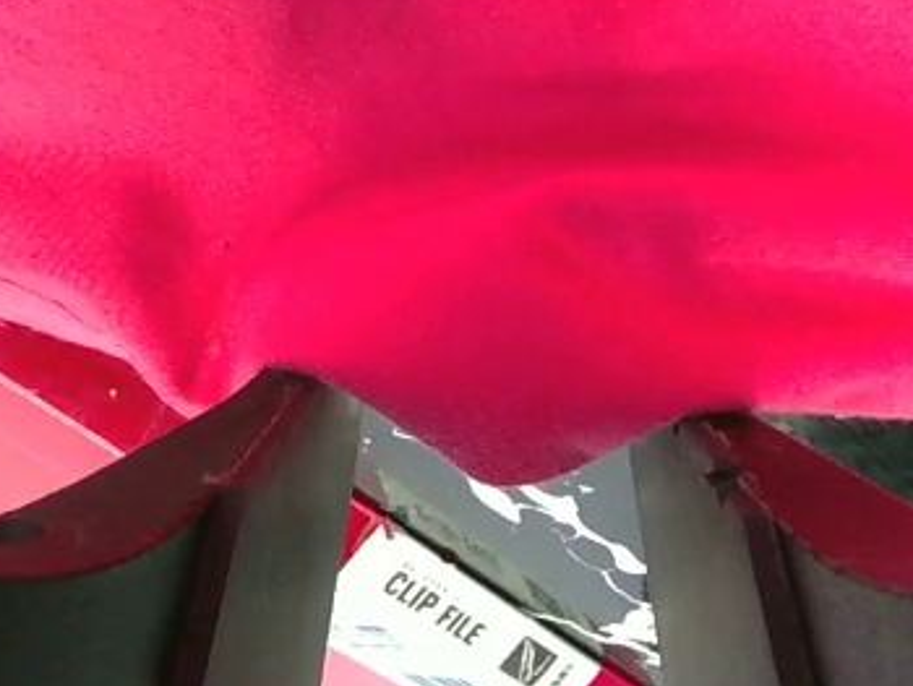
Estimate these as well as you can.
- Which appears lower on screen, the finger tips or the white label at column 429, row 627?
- In the image, the white label at column 429, row 627 appears lower than the finger tips.
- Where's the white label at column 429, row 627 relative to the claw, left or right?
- Left, judging by the image.
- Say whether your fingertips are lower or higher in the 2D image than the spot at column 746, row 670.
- The fingertips are higher in the 2D image.
